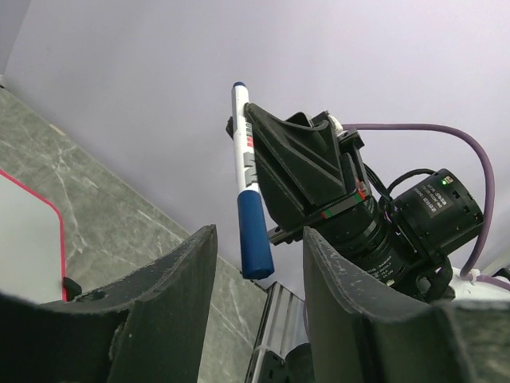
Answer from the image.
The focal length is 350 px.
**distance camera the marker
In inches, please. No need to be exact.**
From the viewpoint of this photo, the marker is 5 inches away.

